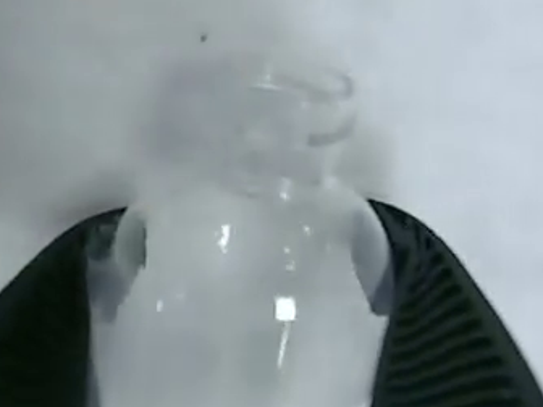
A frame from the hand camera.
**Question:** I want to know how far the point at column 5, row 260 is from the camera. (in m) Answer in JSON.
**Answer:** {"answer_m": 0.149}

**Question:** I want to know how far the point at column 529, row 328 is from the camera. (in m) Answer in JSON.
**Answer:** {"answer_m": 0.163}

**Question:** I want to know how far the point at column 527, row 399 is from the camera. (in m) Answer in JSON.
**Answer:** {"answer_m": 0.092}

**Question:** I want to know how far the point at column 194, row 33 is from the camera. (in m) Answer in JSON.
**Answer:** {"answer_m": 0.128}

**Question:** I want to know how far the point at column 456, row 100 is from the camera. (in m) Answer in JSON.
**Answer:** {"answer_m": 0.137}

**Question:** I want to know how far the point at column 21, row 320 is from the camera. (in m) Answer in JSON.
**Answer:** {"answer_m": 0.101}

